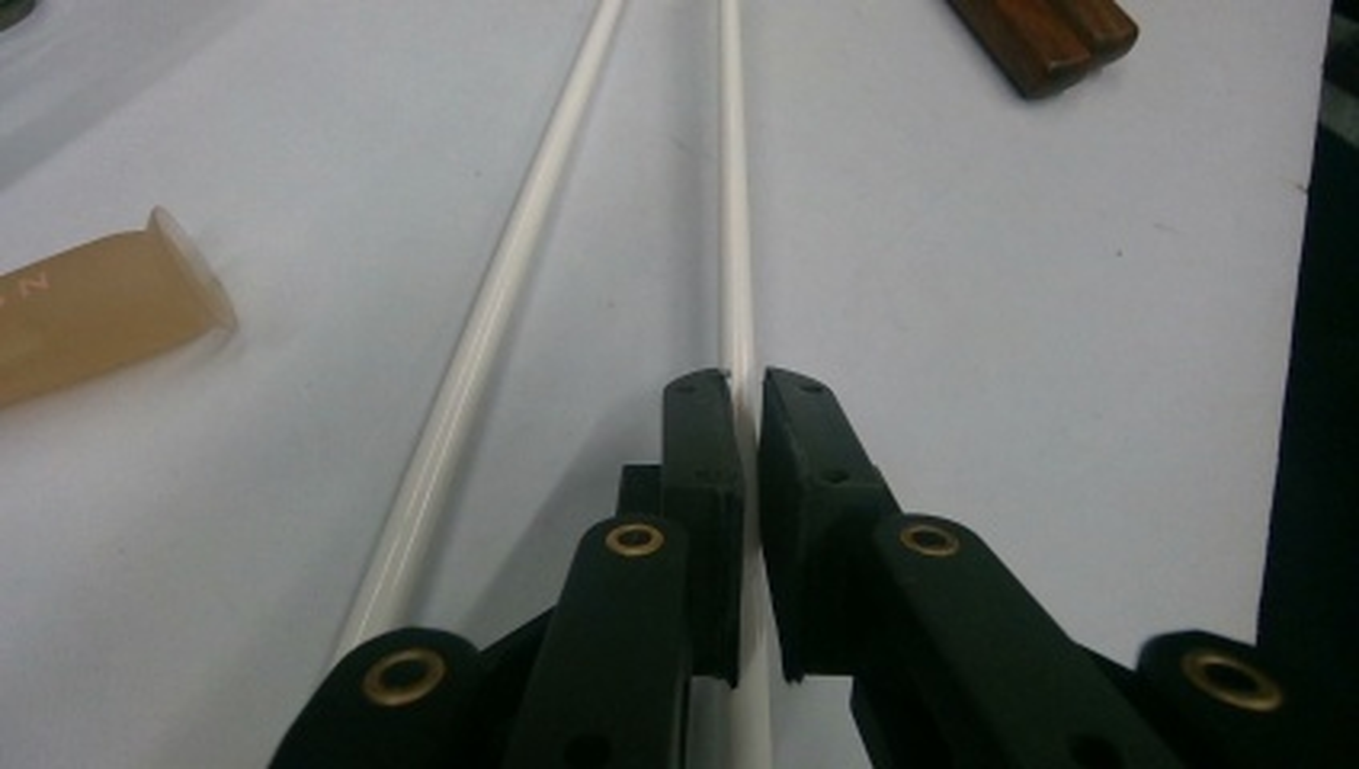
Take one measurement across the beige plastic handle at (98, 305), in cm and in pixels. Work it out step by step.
True size ≈ 1.8 cm
Endpoints: (78, 246), (119, 364)
Size in the image = √((119 − 78)² + (364 − 246)²) = 125 px
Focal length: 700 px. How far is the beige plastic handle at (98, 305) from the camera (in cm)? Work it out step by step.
Distance from the camera = focal length × true size / size in the image = 700 × 1.8 / 125 = 10.1 cm
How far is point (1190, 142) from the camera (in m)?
0.167
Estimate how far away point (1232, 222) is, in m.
0.156
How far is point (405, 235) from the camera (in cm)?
12.9
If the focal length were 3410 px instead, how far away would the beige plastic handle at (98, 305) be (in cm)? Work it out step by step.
Distance from the camera = focal length × true size / size in the image = 3410 × 1.8 / 125 = 49.1 cm
